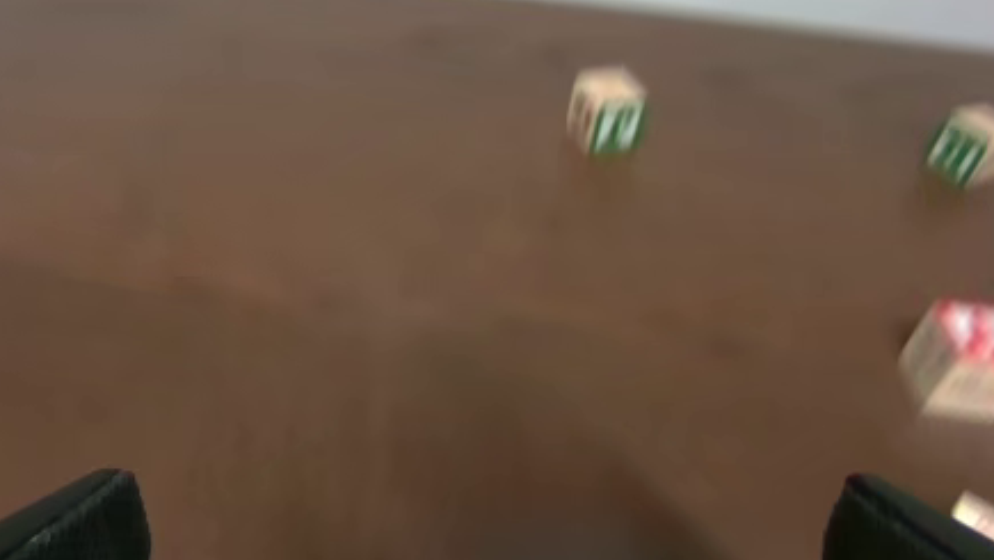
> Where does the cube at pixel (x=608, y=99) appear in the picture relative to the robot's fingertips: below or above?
The cube at pixel (x=608, y=99) appears above the robot's fingertips in the picture.
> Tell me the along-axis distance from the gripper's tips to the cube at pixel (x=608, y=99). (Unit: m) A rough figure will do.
About 0.31 meters.
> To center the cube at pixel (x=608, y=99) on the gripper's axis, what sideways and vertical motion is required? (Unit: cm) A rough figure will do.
Shift 7 centimeters to the right and 3 centimeters down.
